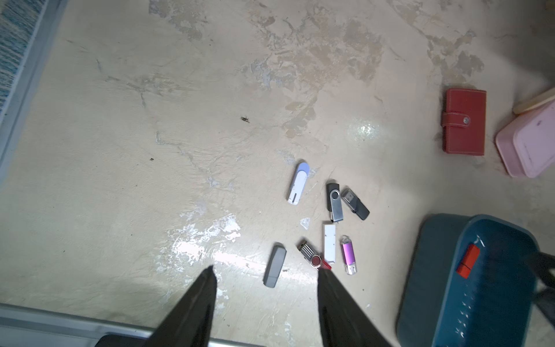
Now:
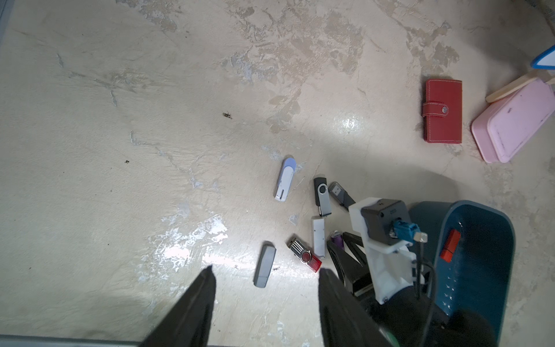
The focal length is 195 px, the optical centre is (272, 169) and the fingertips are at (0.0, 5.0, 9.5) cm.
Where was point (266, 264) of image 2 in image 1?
[276, 264]
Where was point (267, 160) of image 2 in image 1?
[281, 164]
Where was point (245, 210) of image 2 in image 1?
[258, 211]
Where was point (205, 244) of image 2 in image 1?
[218, 241]
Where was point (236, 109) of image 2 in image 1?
[253, 114]
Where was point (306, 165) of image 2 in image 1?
[319, 171]
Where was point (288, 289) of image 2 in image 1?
[296, 291]
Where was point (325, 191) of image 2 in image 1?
[337, 197]
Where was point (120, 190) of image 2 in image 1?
[144, 186]
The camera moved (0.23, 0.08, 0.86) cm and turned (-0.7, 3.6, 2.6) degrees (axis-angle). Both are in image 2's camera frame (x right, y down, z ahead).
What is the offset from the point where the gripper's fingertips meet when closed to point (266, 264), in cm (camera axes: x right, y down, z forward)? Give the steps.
Match in image 1: (276, 264)
Lens distortion: small
With the camera's turn undone = (276, 264) rotated by (0.7, -3.6, -2.6) degrees = (268, 261)
Shift in y = 261 − 264 = -3 px, too small to triangulate
Depth by eye ≈ 26.9 cm
Right of the camera ≈ -0.8 cm
Down from the camera ≈ 12.3 cm
Offset = (right, down, depth) − fingertips = (-0.8, 12.3, 26.9) − (0.0, 5.0, 9.5) = (-0.8, 7.3, 17.4) cm
Between the fingers? no
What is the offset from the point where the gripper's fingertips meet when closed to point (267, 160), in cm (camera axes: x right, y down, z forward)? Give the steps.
Match in image 1: (281, 164)
Lens distortion: small
With the camera's turn undone = (281, 164) rotated by (0.7, -3.6, -2.6) degrees = (268, 161)
Shift in x = 268 − 267 = 1 px, too small to triangulate
Depth by eye ≈ 27.8 cm
Right of the camera ≈ -0.7 cm
Down from the camera ≈ -1.1 cm
Offset = (right, down, depth) − fingertips = (-0.7, -1.1, 27.8) − (0.0, 5.0, 9.5) = (-0.7, -6.1, 18.3) cm
Between the fingers? no
